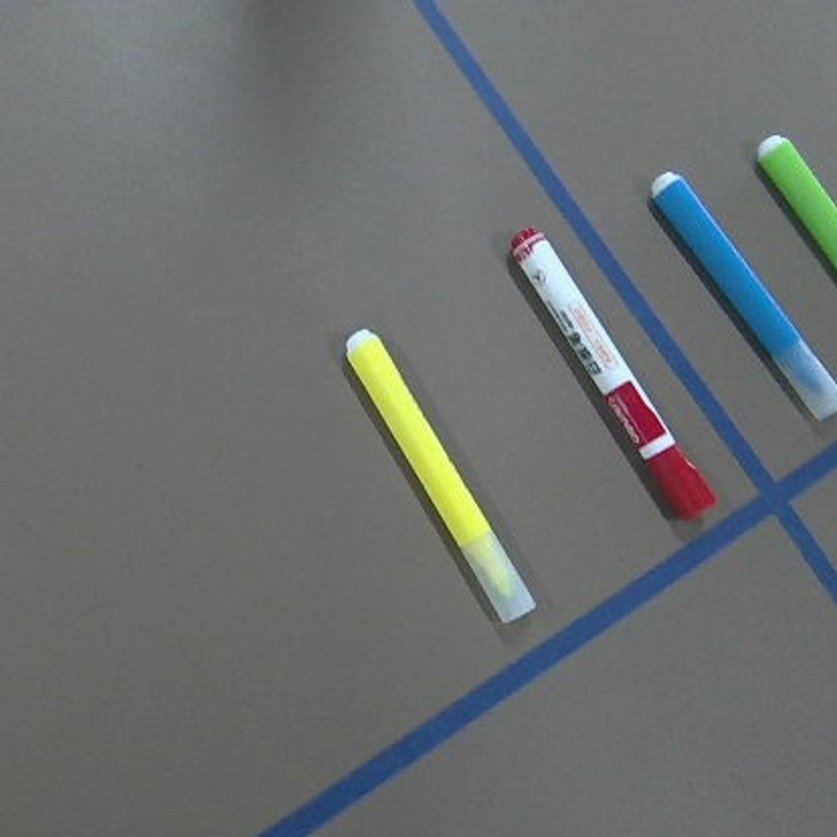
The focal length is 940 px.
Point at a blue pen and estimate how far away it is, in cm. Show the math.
Position in the image: (680, 203)
Endpoints: (659, 176), (833, 411)
Size in the image = √((833 - 659)² + (411 - 176)²) = 292 px
Physical size ≈ 12.8 cm
Distance = focal length × physical size / size in the image = 940 × 12.8 / 292 = 41.2 cm
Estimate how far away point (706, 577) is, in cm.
37.8
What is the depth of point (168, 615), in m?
0.345
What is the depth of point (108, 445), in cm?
35.8
